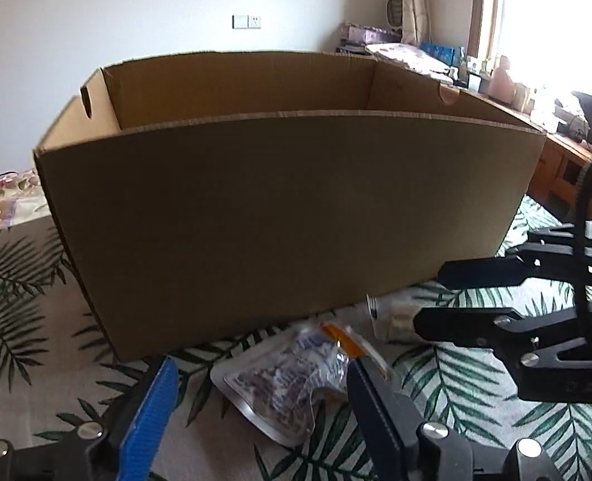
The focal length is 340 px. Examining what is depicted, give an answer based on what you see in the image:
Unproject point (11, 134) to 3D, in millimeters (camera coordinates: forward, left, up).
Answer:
(1319, 1511, 633)

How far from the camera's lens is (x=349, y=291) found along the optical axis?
20.1 centimetres

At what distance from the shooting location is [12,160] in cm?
139.4

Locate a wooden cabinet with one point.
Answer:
(563, 155)

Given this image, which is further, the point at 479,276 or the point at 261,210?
the point at 479,276

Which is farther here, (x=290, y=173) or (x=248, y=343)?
(x=248, y=343)

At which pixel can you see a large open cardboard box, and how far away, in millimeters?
[290,217], 145 millimeters

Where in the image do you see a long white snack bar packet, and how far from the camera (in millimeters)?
(396, 311), 194 millimeters

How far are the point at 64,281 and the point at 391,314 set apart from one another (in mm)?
221

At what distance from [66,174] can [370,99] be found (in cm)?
36.5

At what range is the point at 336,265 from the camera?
17.9 cm

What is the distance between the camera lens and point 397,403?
0.080 metres

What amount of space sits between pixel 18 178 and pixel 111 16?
1054 millimetres

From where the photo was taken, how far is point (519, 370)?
0.337ft

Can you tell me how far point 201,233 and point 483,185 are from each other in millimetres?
171

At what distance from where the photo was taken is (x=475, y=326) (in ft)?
0.451

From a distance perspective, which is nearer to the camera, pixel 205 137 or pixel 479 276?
pixel 205 137

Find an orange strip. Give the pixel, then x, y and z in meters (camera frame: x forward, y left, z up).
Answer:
[344, 340], at (0.180, -0.027, -0.054)

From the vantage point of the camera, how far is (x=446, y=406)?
15.8 centimetres

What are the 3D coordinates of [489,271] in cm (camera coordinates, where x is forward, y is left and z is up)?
(17.5, -11.2, -1.5)

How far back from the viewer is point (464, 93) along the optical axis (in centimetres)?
26.5
